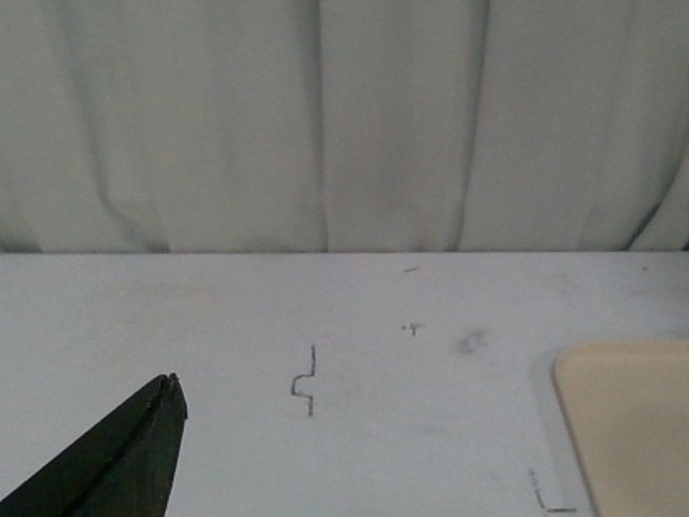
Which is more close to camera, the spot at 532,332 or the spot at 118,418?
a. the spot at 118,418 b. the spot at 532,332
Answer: a.
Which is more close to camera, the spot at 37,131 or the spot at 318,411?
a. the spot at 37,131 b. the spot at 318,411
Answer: b.
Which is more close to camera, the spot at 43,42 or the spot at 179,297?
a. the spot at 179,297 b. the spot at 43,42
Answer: b.
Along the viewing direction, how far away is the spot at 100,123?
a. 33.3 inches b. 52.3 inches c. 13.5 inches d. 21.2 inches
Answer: d.
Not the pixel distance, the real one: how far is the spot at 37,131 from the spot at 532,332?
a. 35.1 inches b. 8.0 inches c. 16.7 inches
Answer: c.
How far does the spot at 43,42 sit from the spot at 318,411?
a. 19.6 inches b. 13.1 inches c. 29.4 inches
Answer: b.
